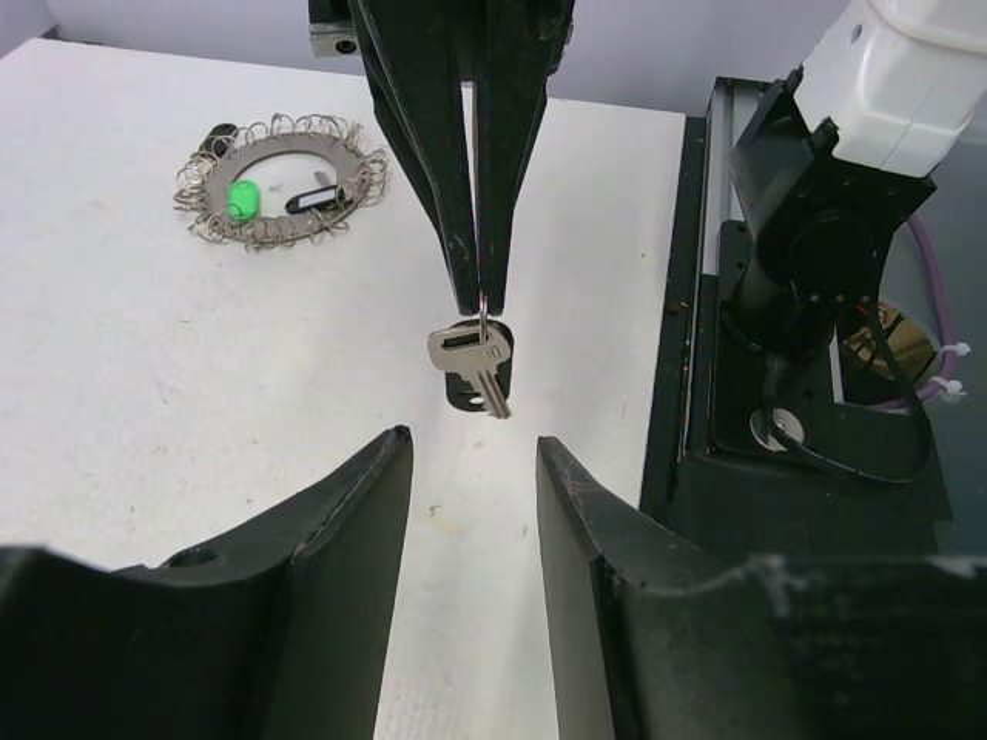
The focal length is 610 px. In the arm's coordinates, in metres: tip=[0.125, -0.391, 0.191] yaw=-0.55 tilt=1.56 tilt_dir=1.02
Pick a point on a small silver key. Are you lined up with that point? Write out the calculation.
Small silver key: pixel (457, 350)
Spot straight below the gripper: (484, 641)
Offset right in the image ≈ -0.006 m
Offset up in the image ≈ 0.040 m
Image right, in the arm's axes = (cos(yaw), sin(yaw)) = (cos(-0.55), sin(-0.55)) = (0.853, -0.523)
Image up, in the arm's axes = (-sin(yaw), cos(yaw)) = (0.523, 0.853)
Move = offset right * image right + offset up * image up = -0.006 * (0.853, -0.523) + 0.040 * (0.523, 0.853) = (0.016, 0.037) m
Target = tip + move = (0.125, -0.391) + (0.016, 0.037) = (0.141, -0.354) m
Length of the move = sqrt(0.016^2 + 0.037^2) = 0.040 m
Lined up (within 0.02 m)? 0.040 >= 0.02, so no
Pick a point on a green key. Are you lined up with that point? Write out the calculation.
Green key: pixel (244, 193)
Spot straight below the gripper: (484, 641)
Offset right in the image ≈ -0.194 m
Offset up in the image ≈ 0.324 m
Image right, in the arm's axes = (cos(yaw), sin(yaw)) = (cos(-0.55), sin(-0.55)) = (0.853, -0.523)
Image up, in the arm's axes = (-sin(yaw), cos(yaw)) = (0.523, 0.853)
Move = offset right * image right + offset up * image up = -0.194 * (0.853, -0.523) + 0.324 * (0.523, 0.853) = (0.004, 0.378) m
Target = tip + move = (0.125, -0.391) + (0.004, 0.378) = (0.129, -0.013) m
Length of the move = sqrt(0.004^2 + 0.378^2) = 0.378 m
Lined up (within 0.02 m)? 0.378 >= 0.02, so no
